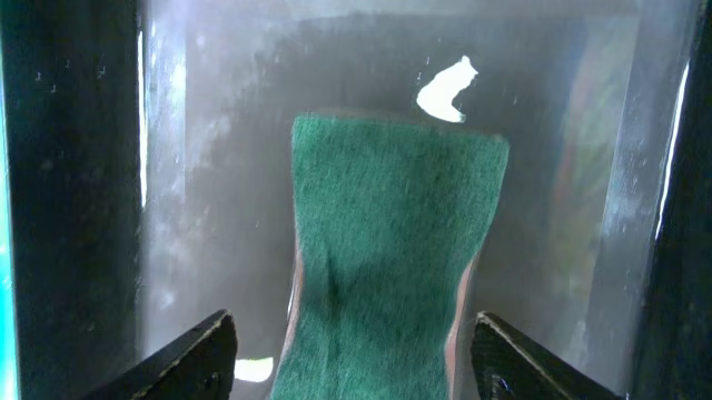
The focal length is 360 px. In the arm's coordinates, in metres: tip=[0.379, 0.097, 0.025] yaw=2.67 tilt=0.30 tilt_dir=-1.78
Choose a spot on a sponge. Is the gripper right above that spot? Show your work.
Sponge: pixel (389, 245)
Spot straight below the gripper: (352, 329)
Error right in the image ≈ 0.010 m
Error up in the image ≈ 0.023 m
Image right, in the arm's axes = (cos(yaw), sin(yaw)) = (cos(2.67), sin(2.67)) = (-0.891, 0.454)
Image up, in the arm's axes = (-sin(yaw), cos(yaw)) = (-0.454, -0.891)
Move = error right * image right + error up * image up = 0.010 * (-0.891, 0.454) + 0.023 * (-0.454, -0.891) = (-0.019, -0.016) m
Goal = tip + move = (0.379, 0.097) + (-0.019, -0.016) = (0.360, 0.081) m
Distance to move = sqrt((-0.019)^2 + (-0.016)^2) = 0.025 m
Lined up (within 0.02 m)? 0.025 >= 0.02, so no
